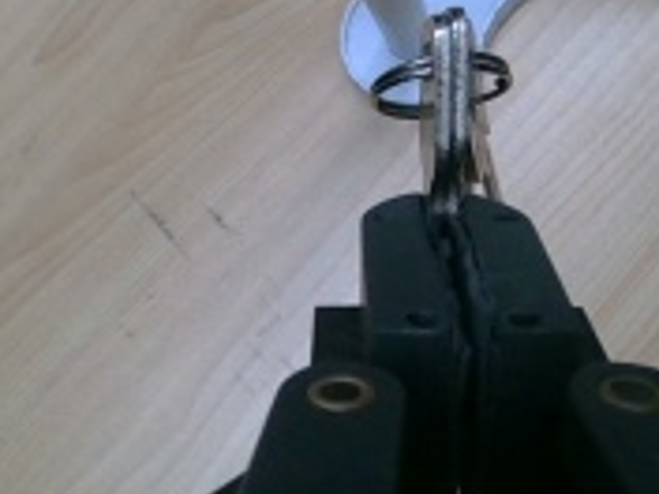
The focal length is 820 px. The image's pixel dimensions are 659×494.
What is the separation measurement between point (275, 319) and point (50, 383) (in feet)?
0.35

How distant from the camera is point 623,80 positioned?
31.6 centimetres

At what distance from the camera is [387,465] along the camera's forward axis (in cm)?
6.4

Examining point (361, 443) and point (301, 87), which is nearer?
point (361, 443)

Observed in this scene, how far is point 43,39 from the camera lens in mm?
376

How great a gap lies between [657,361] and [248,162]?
183 millimetres

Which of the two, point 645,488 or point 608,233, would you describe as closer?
point 645,488

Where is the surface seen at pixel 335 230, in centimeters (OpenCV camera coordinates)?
(0.3, -0.7, 33.8)

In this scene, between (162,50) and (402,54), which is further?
(162,50)

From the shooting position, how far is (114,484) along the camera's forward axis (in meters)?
0.35

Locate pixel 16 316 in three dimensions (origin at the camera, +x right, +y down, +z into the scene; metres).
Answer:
(-0.139, 0.031, 0.368)

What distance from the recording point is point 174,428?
0.35 metres

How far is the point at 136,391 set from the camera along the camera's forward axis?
0.35m

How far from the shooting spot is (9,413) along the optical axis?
366 mm

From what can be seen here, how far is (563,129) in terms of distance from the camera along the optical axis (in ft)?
1.05

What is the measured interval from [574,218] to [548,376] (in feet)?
0.82

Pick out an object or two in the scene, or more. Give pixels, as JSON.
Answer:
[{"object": "keys", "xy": [454, 114]}]

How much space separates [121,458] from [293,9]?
0.677ft
